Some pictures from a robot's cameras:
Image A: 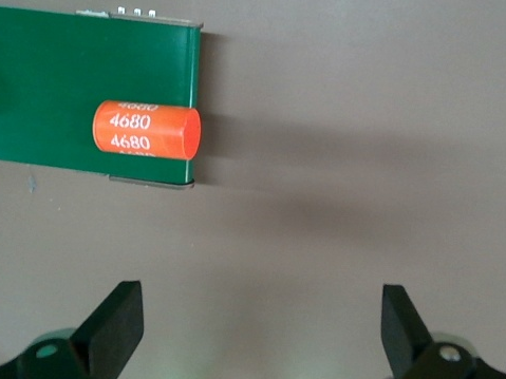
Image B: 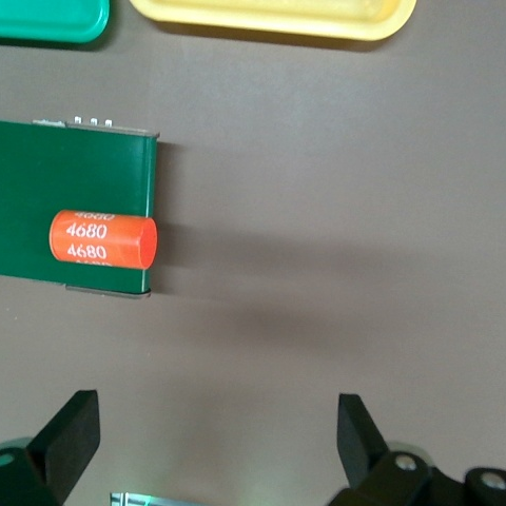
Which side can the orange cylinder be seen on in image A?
left
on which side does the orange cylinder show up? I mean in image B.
left
